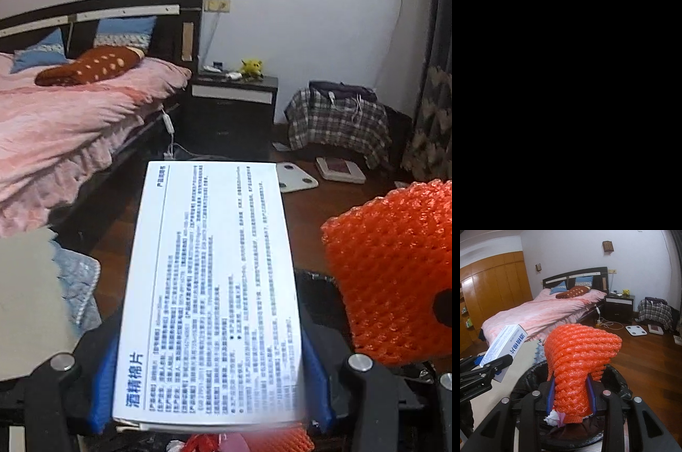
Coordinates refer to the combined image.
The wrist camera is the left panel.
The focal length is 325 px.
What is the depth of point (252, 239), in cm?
11.1
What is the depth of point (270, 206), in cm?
12.1
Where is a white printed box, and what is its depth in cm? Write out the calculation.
Location: (210, 293)
Endpoints: (125, 296), (296, 296)
Size in pixels = 296 - 125 = 171 px
Physical size: about 5.4 cm
Depth = focal length * physical size / size in pixels = 325 * 5.4 / 171 = 10.3 cm
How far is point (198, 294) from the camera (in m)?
0.098
